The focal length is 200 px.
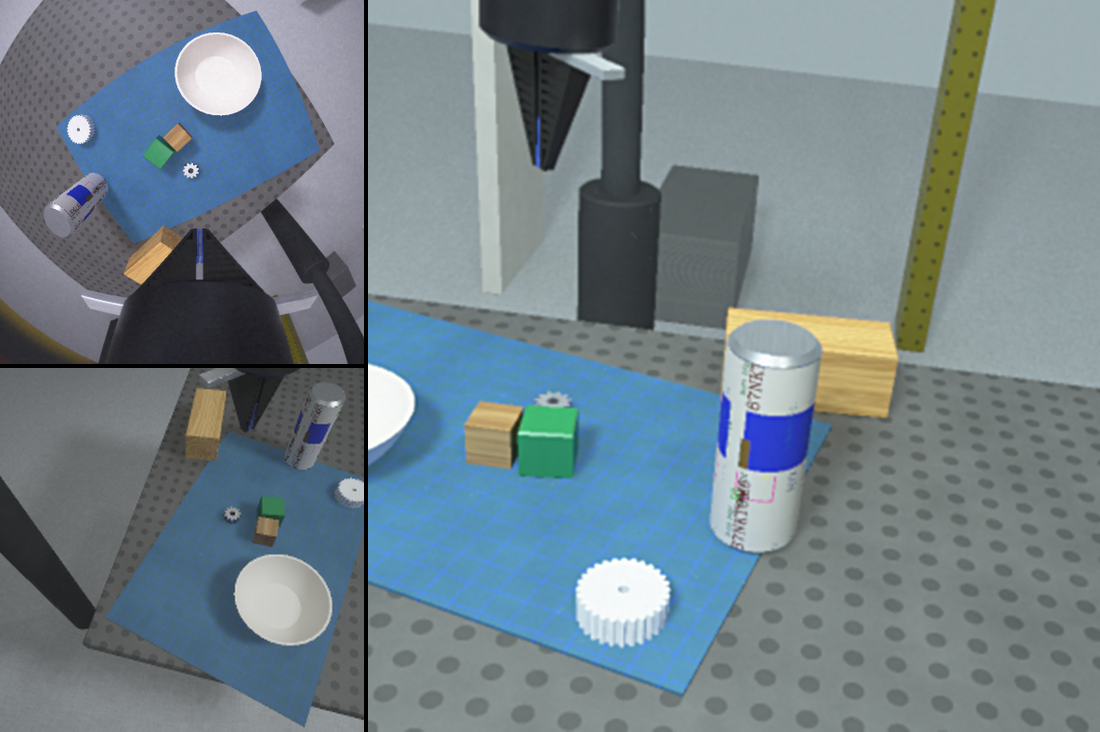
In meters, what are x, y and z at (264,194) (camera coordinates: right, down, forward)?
(0.153, 0.025, 0.342)

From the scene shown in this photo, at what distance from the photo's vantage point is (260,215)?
1146mm

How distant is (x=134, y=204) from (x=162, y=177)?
0.248 feet

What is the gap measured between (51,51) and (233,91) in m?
0.35

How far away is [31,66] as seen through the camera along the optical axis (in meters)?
0.27

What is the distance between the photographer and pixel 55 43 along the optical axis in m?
0.25

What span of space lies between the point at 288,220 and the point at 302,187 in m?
0.64

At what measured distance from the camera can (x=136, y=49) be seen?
262 mm

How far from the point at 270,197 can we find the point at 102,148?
0.32m

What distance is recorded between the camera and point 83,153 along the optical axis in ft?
1.07

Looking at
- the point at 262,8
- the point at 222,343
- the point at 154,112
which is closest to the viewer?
the point at 222,343

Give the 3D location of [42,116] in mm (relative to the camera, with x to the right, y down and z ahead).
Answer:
(-279, -121, 307)

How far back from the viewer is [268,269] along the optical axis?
1326 millimetres

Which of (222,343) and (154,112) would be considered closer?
(222,343)

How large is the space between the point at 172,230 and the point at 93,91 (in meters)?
0.29

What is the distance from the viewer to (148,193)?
34.8 centimetres

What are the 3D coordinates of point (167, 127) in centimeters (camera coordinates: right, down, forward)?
(-2.4, -8.6, 30.5)

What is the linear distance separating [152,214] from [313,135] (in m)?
0.33

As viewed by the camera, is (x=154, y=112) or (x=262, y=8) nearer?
(x=154, y=112)

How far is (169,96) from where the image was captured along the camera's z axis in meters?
0.29

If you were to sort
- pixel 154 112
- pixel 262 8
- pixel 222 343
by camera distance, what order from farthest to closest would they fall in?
pixel 262 8 → pixel 154 112 → pixel 222 343

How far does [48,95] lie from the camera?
0.29 metres

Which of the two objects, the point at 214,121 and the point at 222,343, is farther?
the point at 214,121
